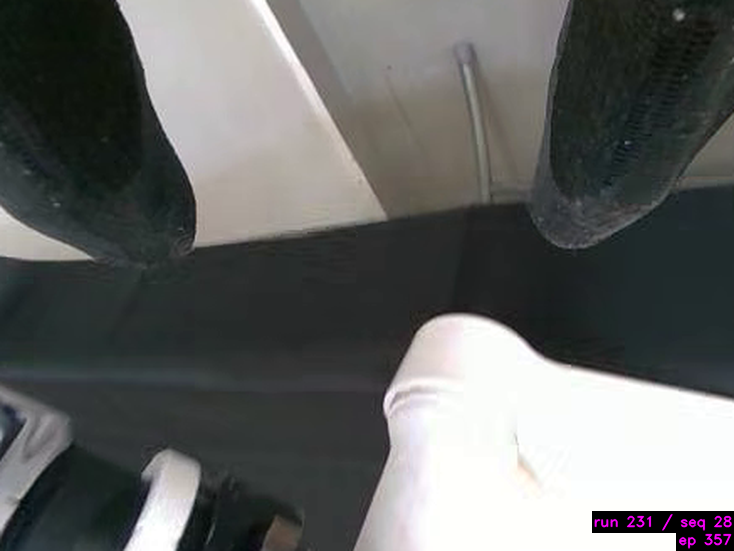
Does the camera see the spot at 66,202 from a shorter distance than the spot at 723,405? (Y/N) Y
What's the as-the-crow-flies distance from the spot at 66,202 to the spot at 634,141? 2.4 in or so.
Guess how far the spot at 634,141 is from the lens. Its depth is about 2.7 in.
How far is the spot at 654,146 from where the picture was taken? Looks like 2.7 in.
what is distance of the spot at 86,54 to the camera That's 3.0 in.
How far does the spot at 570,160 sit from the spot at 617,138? Estimated: 0.4 in.
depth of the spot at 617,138 Approximately 2.8 in.
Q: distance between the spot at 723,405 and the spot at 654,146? ~8.4 in
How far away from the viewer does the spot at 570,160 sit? The spot at 570,160 sits about 3.2 in away.
